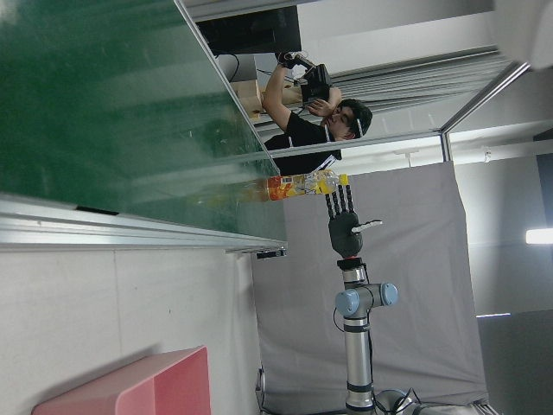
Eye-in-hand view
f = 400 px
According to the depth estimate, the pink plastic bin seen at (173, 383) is 28.0 in from the camera.
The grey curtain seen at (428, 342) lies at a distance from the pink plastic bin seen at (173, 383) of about 50.3 in.
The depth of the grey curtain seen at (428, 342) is 65.5 in.
